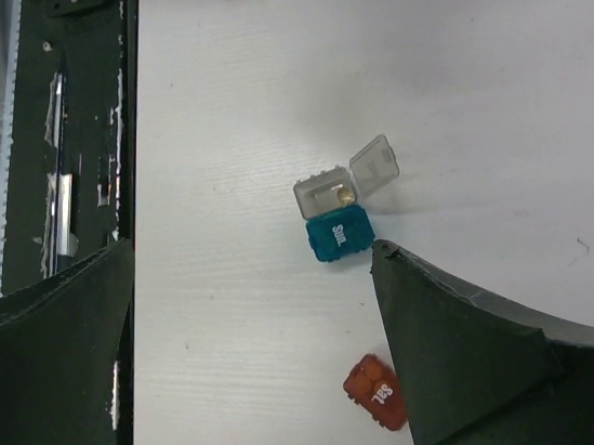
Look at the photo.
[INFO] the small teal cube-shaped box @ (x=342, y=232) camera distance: 0.269m.
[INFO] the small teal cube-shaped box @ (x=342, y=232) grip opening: 0.040m.
